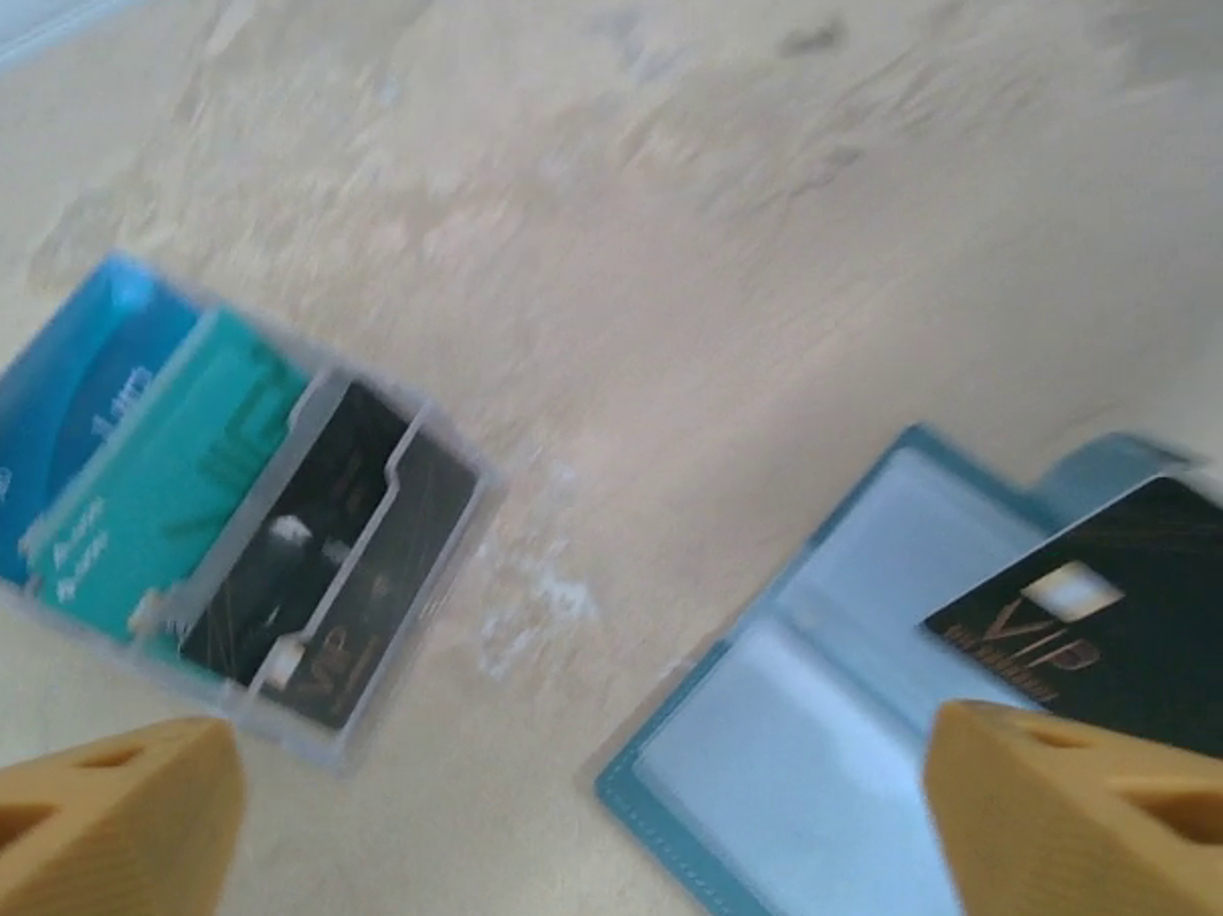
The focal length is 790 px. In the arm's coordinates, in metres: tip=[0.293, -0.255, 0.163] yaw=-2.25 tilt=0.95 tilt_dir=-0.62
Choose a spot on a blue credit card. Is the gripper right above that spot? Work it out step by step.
Blue credit card: at (75, 383)
Going straight down, the gripper lands at: (610, 821)
Offset right in the image ≈ -0.149 m
Offset up in the image ≈ 0.108 m
Image right, in the arm's axes = (cos(yaw), sin(yaw)) = (cos(-2.25), sin(-2.25)) = (-0.628, -0.778)
Image up, in the arm's axes = (-sin(yaw), cos(yaw)) = (0.778, -0.628)
Move = offset right * image right + offset up * image up = -0.149 * (-0.628, -0.778) + 0.108 * (0.778, -0.628) = (0.178, 0.048) m
Target = tip + move = (0.293, -0.255) + (0.178, 0.048) = (0.471, -0.207) m
Length of the move = sqrt(0.178^2 + 0.048^2) = 0.184 m
Lined up (within 0.02 m)? 0.184 >= 0.02, so no
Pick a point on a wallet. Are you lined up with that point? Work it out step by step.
Wallet: at (771, 781)
Going straight down, the gripper lands at: (610, 821)
Offset right in the image ≈ 0.044 m
Offset up in the image ≈ 0.010 m
Image right, in the arm's axes = (cos(yaw), sin(yaw)) = (cos(-2.25), sin(-2.25)) = (-0.628, -0.778)
Image up, in the arm's axes = (-sin(yaw), cos(yaw)) = (0.778, -0.628)
Move = offset right * image right + offset up * image up = 0.044 * (-0.628, -0.778) + 0.010 * (0.778, -0.628) = (-0.020, -0.041) m
Target = tip + move = (0.293, -0.255) + (-0.020, -0.041) = (0.273, -0.296) m
Length of the move = sqrt((-0.020)^2 + (-0.041)^2) = 0.046 m
Lined up (within 0.02 m)? 0.046 >= 0.02, so no
